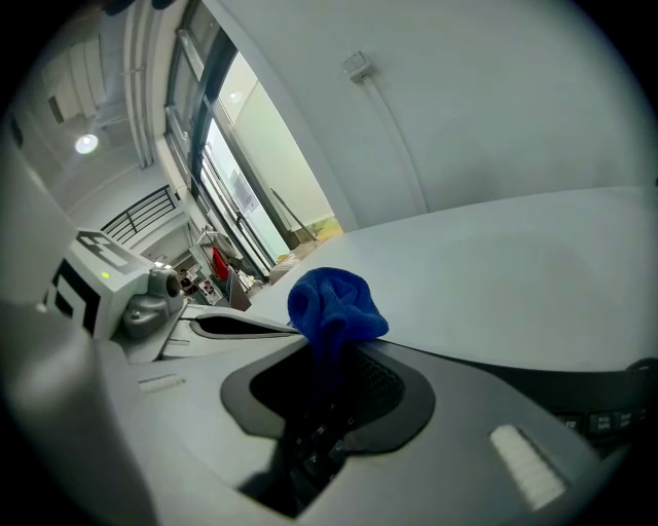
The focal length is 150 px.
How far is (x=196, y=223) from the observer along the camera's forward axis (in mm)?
2707

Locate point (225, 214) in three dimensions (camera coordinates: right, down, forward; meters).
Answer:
(-1.725, -0.707, 2.213)

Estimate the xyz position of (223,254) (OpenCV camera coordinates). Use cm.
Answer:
(-185.9, -5.3, 237.7)

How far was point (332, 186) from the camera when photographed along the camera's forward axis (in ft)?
1.974

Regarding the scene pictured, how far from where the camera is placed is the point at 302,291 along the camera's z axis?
0.319 ft

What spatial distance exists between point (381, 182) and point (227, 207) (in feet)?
7.246

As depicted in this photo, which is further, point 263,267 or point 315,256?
point 263,267

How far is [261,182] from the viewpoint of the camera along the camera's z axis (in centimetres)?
134.0

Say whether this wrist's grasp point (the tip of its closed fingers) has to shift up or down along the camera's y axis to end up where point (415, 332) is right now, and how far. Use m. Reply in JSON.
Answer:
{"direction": "down", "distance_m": 0.025}

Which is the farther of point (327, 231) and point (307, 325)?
point (327, 231)

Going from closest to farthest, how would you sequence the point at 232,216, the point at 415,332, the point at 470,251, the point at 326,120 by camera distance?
the point at 415,332, the point at 470,251, the point at 326,120, the point at 232,216

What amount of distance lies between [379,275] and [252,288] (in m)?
3.016

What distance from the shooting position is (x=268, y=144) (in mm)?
1038

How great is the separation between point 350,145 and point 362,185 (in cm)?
15.2

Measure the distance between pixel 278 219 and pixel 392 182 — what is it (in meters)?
1.221

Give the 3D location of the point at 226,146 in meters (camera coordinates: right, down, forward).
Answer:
(-1.115, -1.187, 1.262)

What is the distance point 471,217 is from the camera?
0.255m

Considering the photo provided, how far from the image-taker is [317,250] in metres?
0.573

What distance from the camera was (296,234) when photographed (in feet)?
5.009

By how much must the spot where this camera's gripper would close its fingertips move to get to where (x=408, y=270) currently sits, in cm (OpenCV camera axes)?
(13.0, -3.2, 12.4)

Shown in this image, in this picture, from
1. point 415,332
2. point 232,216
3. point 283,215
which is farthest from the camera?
point 232,216

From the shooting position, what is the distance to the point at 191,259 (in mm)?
3411

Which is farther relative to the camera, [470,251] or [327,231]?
[327,231]

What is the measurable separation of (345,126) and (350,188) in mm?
227

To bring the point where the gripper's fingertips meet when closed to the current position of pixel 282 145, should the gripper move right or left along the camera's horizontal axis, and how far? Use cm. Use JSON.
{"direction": "left", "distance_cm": 36.0}

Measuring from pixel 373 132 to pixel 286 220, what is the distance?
120.1 centimetres

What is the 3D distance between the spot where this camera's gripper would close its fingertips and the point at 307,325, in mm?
20
